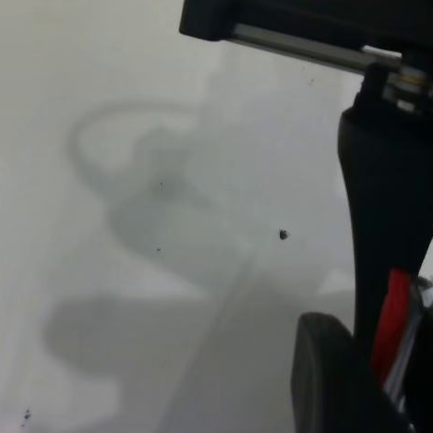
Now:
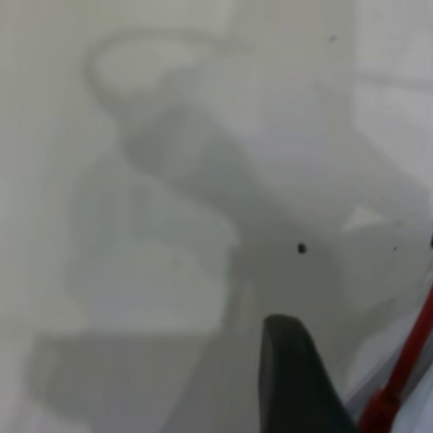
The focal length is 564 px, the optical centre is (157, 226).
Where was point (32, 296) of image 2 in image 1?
[22, 280]
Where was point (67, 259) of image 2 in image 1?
[56, 245]
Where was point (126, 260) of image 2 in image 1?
[112, 247]
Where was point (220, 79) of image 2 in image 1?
[207, 70]
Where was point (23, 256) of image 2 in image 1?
[13, 241]
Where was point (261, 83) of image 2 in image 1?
[248, 74]
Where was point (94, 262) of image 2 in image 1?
[81, 248]
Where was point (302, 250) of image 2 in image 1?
[283, 239]
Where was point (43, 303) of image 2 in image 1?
[32, 287]
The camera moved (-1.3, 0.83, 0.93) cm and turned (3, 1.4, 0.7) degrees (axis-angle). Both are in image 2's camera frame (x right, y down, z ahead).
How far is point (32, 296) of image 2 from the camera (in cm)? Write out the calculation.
Same point in image 1: (22, 280)
Lens distortion: small
Corrected for the turn = (22, 280) rotated by (-3, -1.4, -0.7) degrees = (7, 312)
Shift in x = 7 − 32 = -25 px
Pixels from centre = 7 − 157 = -150 px
Depth = (focal length × move right − pixels from centre × move ahead) / shift = (564 × (-1.3) − (-150) × 0.93) / (-25) = (-733.2 − (-139.5)) / (-25) = -593.7 / (-25) = 23.7 cm
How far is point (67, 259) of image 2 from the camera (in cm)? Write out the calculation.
Same point in image 1: (56, 245)
Lens distortion: small
Corrected for the turn = (56, 245) rotated by (-3, -1.4, -0.7) degrees = (42, 276)
Shift in x = 42 − 67 = -25 px
Pixels from centre = 42 − 157 = -115 px
Depth = (focal length × move right − pixels from centre × move ahead) / shift = (564 × (-1.3) − (-115) × 0.93) / (-25) = (-733.2 − (-106.95)) / (-25) = -626.25 / (-25) = 25.1 cm
